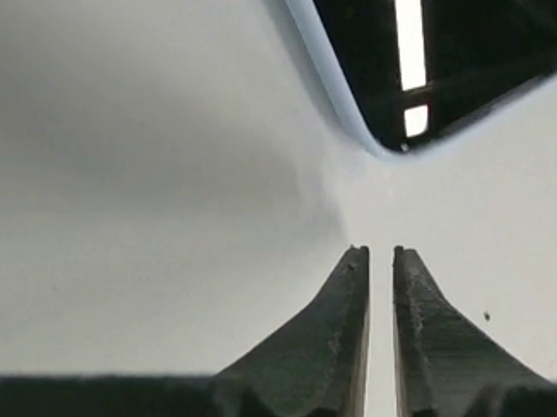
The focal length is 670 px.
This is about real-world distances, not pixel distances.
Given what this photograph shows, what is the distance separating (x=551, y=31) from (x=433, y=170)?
4.4 cm

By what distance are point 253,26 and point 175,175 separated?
0.117 feet

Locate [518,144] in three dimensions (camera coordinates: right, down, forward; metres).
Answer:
(0.064, -0.017, 0.171)

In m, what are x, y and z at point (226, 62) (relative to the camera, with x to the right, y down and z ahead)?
(-0.011, -0.031, 0.141)

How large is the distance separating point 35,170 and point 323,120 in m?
0.060

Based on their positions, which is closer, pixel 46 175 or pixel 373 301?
pixel 46 175

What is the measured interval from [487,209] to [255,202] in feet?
0.213

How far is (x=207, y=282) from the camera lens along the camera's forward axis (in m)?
0.159

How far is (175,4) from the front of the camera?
0.439ft

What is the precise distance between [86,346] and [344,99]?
79 millimetres

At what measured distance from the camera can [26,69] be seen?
131 millimetres

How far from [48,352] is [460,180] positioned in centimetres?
10.5

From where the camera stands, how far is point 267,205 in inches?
6.16

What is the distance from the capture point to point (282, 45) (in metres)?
0.143

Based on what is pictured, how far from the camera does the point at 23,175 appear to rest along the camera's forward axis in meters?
0.138

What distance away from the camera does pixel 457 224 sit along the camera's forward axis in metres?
0.174

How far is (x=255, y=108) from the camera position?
5.77 inches

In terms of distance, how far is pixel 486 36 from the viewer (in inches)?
5.68

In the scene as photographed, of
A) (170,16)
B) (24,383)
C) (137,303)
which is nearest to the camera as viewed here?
(24,383)

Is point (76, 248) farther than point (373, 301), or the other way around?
point (373, 301)

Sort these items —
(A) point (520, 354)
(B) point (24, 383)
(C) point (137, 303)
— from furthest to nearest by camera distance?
(A) point (520, 354) > (C) point (137, 303) > (B) point (24, 383)

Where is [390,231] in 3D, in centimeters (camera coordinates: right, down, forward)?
(2.8, 0.5, 16.9)
